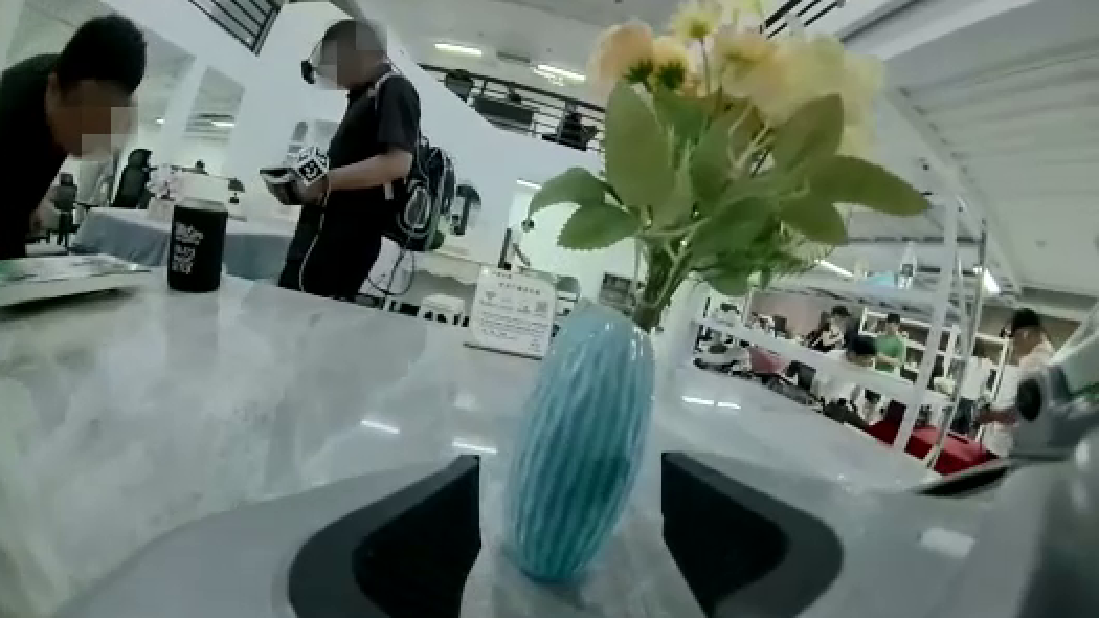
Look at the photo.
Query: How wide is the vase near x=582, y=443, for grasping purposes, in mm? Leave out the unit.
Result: 48
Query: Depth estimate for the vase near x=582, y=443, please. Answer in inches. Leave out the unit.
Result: 4.1
